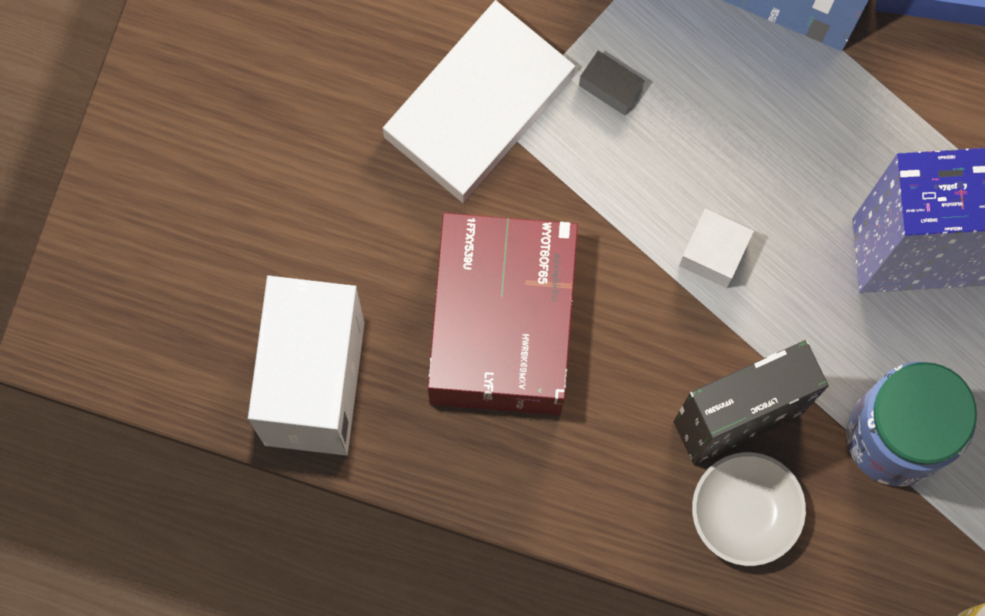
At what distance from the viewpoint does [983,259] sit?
1.903 meters

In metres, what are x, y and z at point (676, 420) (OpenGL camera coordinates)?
(0.140, -0.086, -1.971)

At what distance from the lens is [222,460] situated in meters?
2.752

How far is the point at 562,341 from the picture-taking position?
1.916 m

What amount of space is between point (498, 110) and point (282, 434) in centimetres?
30.8

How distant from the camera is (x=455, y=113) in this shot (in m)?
2.001

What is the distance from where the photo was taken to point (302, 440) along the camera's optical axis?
1922mm

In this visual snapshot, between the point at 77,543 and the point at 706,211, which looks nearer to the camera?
the point at 706,211

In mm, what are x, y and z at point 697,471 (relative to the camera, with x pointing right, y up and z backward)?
(157, -125, -1987)

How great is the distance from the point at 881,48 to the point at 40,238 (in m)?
0.676

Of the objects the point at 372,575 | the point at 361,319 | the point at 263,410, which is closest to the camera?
the point at 263,410

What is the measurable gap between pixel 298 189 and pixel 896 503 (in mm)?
522

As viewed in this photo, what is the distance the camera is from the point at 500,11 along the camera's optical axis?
2.016 meters

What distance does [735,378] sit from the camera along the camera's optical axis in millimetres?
1840

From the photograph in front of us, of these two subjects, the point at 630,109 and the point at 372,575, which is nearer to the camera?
the point at 630,109

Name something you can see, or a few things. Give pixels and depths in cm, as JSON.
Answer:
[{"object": "cube", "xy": [716, 248], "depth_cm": 197.6}, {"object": "jar", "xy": [912, 423], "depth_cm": 186.2}]

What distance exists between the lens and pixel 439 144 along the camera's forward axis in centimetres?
199.7

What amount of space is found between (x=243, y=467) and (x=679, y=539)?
0.873 meters
